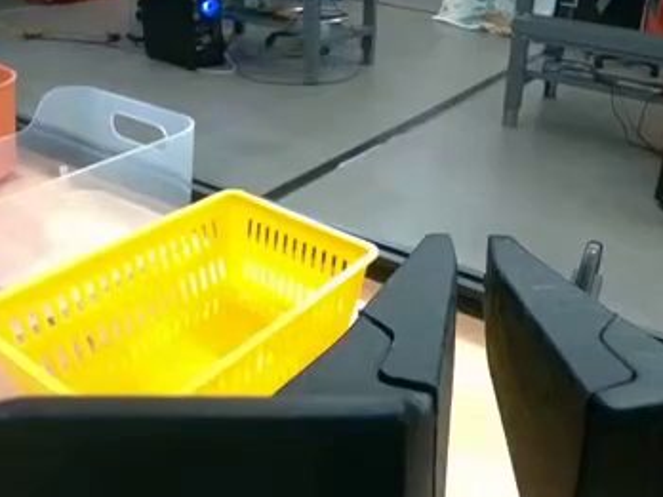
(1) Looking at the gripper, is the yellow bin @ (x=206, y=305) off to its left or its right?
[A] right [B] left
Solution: B
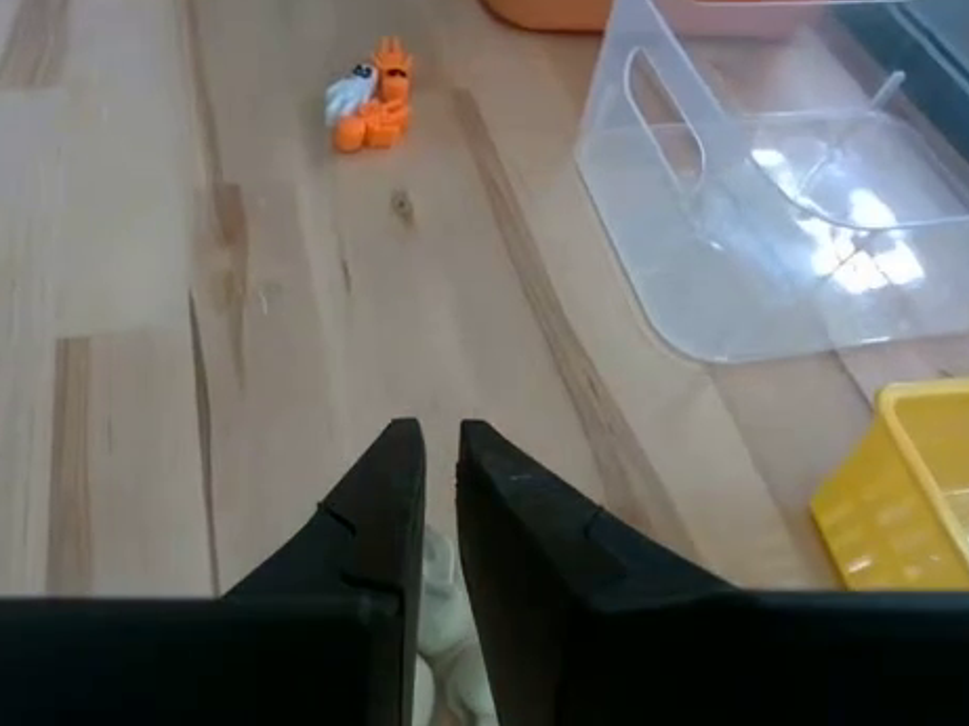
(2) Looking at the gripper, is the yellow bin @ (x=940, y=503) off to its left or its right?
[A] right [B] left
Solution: A
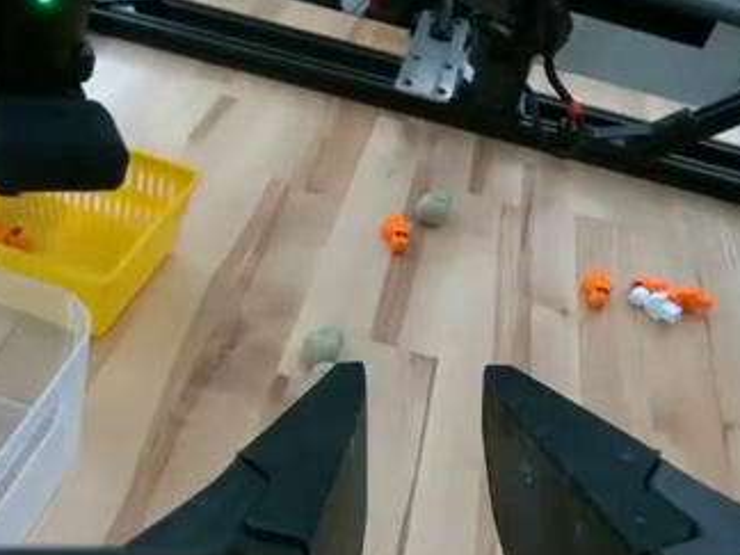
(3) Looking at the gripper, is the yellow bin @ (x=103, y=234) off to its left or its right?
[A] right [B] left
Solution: B
